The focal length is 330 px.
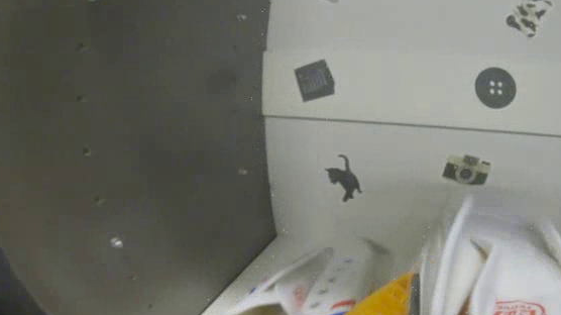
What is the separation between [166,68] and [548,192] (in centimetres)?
35.3

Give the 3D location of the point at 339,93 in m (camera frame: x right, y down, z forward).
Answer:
(0.054, -0.070, 0.310)

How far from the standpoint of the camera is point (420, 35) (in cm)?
26.4

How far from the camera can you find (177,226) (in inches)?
9.49

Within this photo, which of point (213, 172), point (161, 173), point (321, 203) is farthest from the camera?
point (321, 203)

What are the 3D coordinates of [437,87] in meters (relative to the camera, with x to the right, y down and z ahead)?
(0.137, -0.074, 0.266)

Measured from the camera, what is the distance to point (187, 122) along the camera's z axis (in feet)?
0.81

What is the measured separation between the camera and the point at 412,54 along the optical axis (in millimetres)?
271

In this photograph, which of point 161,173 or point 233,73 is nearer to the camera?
point 161,173

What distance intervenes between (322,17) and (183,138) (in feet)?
0.61

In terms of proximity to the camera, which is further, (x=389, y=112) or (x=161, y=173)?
(x=389, y=112)

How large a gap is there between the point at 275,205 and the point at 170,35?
24.4 centimetres

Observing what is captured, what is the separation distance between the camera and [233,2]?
26.8cm

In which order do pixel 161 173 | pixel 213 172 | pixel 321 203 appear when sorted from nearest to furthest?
pixel 161 173
pixel 213 172
pixel 321 203

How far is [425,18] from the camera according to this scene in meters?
0.26

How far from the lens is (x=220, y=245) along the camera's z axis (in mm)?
293

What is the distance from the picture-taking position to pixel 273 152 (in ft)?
1.19

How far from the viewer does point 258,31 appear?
0.32 metres

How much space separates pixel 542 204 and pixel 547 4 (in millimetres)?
232

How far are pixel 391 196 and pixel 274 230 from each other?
0.506 ft

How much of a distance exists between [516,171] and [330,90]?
20.2 cm

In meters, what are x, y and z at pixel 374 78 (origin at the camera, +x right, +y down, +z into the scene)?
(0.084, -0.085, 0.291)

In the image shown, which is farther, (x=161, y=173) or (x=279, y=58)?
(x=279, y=58)
